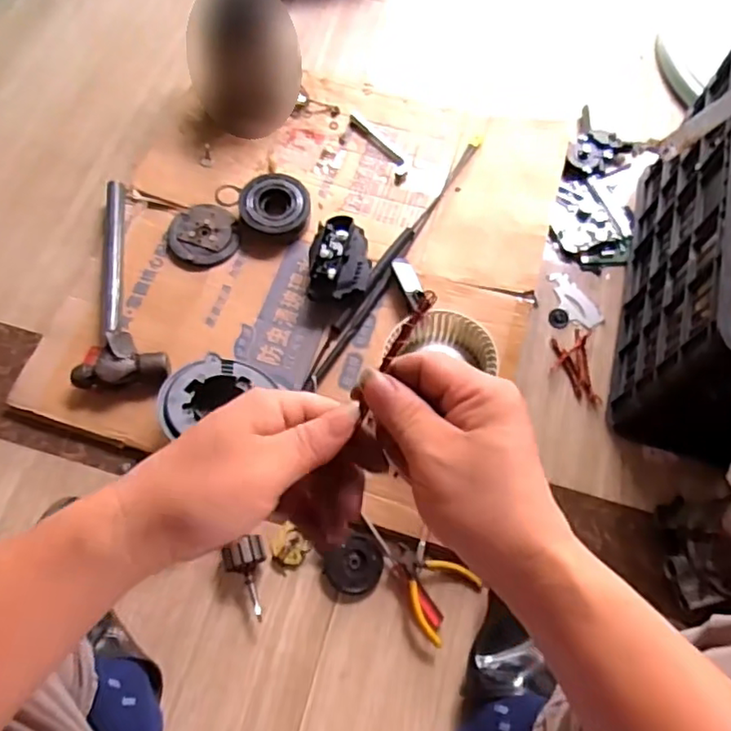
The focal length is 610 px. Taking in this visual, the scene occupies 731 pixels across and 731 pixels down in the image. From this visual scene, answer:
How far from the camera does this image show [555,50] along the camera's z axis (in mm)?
1128

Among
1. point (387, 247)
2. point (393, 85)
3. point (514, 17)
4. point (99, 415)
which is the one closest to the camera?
point (99, 415)

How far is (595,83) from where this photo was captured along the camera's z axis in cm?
108.0

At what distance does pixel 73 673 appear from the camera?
50.6cm

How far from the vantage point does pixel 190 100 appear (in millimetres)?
1033

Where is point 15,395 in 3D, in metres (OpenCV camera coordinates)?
(-0.465, 0.040, 0.810)

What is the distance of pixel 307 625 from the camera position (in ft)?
2.380

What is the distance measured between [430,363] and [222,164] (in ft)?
2.590

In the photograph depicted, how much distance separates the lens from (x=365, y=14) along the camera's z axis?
1163 millimetres

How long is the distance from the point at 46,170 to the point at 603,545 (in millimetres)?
986

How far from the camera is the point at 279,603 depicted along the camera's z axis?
731 mm

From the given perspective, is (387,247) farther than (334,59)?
No

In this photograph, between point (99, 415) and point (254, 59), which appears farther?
point (254, 59)

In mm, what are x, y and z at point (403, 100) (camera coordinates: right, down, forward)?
(65, -453, 1041)

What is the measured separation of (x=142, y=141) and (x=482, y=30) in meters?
0.663

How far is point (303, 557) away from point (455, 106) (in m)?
0.762

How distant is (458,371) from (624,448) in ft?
2.037

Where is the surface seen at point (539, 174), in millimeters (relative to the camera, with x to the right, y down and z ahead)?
(269, -294, 939)

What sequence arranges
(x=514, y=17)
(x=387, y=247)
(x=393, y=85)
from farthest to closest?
1. (x=514, y=17)
2. (x=393, y=85)
3. (x=387, y=247)

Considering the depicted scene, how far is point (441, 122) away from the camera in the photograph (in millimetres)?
1012

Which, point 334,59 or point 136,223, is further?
point 334,59

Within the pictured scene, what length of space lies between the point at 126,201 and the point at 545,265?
649 mm

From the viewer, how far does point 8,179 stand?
3.176 ft
